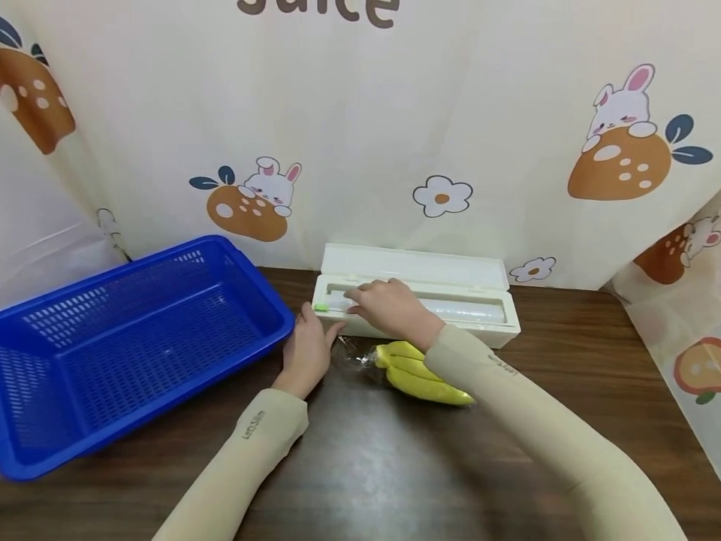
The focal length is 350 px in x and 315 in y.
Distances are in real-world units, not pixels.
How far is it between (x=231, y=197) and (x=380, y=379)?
396mm

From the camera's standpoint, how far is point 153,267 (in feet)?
1.889

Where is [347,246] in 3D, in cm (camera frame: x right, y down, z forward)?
(-2.4, -4.9, 63.8)

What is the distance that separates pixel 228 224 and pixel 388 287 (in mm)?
304

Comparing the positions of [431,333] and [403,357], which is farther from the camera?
[403,357]

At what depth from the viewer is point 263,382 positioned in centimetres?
52.4

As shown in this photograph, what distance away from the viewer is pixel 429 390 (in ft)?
1.731

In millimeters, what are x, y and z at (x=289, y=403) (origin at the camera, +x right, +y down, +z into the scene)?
(-84, 175, 416)

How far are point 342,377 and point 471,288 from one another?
0.280 m

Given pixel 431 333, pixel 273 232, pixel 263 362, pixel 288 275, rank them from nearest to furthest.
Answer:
pixel 431 333 < pixel 263 362 < pixel 273 232 < pixel 288 275

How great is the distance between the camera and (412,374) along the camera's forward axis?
536mm

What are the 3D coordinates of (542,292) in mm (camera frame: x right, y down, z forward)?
(391, 53, 737)

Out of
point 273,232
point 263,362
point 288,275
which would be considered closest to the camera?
point 263,362

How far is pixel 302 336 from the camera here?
49.6 cm

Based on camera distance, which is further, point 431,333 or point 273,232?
point 273,232

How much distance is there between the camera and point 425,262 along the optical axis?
0.639 metres

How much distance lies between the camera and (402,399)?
543 mm

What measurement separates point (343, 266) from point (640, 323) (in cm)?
59.4

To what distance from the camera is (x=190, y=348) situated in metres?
0.573

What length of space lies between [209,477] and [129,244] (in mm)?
519

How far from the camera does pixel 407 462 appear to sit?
0.483 m

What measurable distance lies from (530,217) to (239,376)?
53.8 cm

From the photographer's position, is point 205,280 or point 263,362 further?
point 205,280
